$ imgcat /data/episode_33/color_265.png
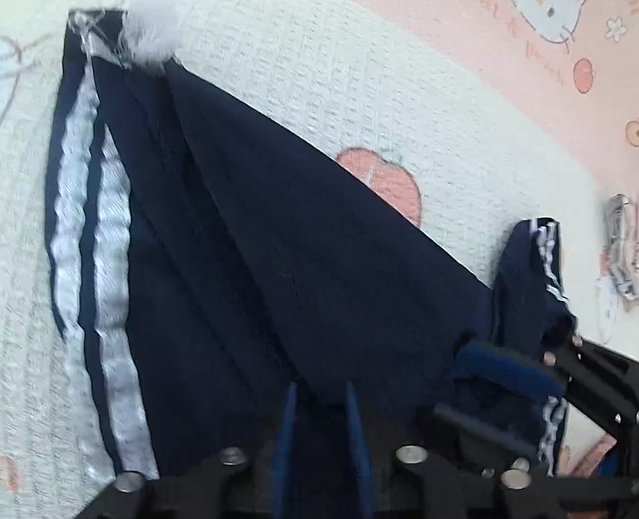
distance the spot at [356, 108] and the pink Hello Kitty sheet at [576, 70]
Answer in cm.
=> 43.8 centimeters.
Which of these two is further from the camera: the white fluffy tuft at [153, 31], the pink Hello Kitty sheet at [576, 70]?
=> The pink Hello Kitty sheet.
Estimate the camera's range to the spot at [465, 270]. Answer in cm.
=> 17.9 centimeters.
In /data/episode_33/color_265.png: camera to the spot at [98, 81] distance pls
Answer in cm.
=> 11.1 centimeters.
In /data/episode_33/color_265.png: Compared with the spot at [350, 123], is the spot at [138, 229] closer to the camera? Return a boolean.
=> True
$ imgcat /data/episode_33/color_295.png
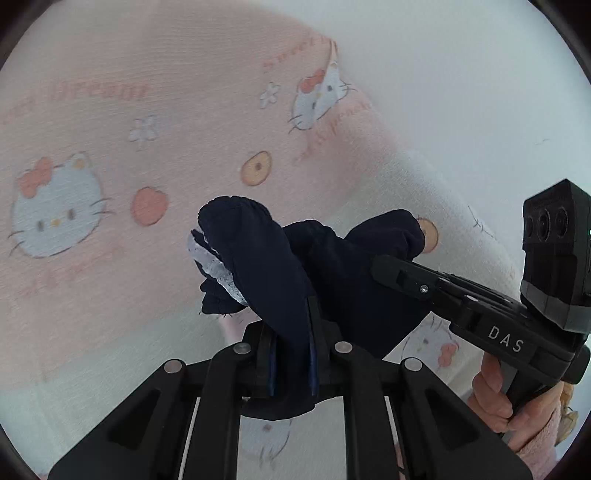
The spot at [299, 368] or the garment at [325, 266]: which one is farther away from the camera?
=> The garment at [325, 266].
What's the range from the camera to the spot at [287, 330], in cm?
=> 9.3 centimeters.
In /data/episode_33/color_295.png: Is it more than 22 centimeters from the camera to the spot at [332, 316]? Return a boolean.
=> False
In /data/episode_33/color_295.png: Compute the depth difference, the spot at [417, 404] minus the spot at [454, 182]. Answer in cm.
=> -29.3 centimeters.
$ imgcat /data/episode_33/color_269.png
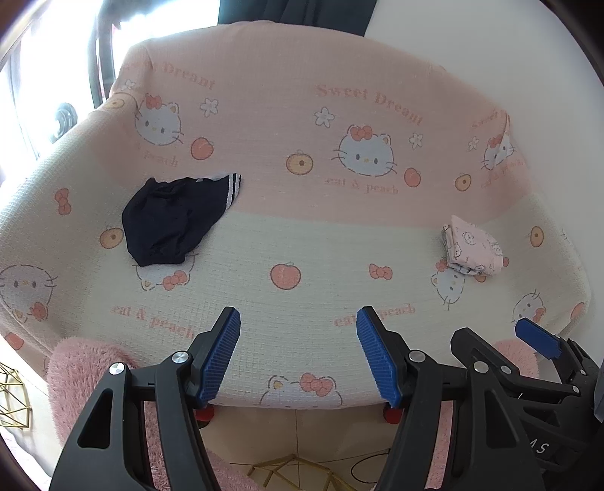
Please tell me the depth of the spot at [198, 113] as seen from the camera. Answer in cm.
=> 47.8 centimeters.
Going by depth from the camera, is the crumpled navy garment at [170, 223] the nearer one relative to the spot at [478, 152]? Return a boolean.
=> True
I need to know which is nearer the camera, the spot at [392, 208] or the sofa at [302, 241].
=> The sofa at [302, 241].
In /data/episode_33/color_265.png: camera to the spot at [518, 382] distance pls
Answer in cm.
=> 15.2 centimeters.
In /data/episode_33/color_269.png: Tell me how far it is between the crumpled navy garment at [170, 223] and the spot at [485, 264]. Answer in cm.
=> 69.7 centimeters.
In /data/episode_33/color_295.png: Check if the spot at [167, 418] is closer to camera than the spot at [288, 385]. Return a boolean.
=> True
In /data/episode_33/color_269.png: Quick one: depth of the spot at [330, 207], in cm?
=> 52.2 centimeters.
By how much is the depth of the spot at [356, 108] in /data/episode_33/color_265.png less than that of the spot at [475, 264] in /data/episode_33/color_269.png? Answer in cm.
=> 25.9 centimeters.
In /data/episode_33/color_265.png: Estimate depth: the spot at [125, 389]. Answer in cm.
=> 10.1 centimeters.
